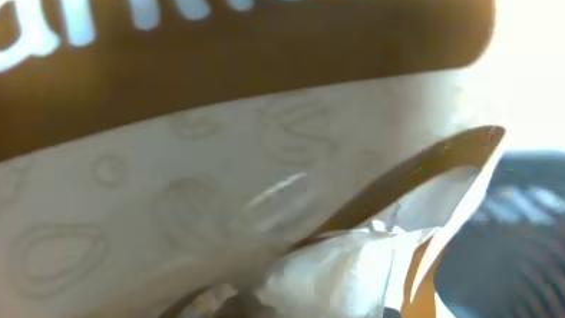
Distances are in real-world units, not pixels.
Between the spot at pixel column 512, row 168 and the spot at pixel column 537, row 228, the distance is 7 cm.
Judging by eye, the spot at pixel column 512, row 168 is 48 cm from the camera.
Measured from the camera, the spot at pixel column 541, row 254 is 51 cm away.
From the spot at pixel column 541, row 254 to the spot at pixel column 528, row 301 it is 6 cm.
The camera depth at the spot at pixel column 528, row 301 is 54 cm.
The camera depth at the spot at pixel column 537, row 228 is 50 cm.
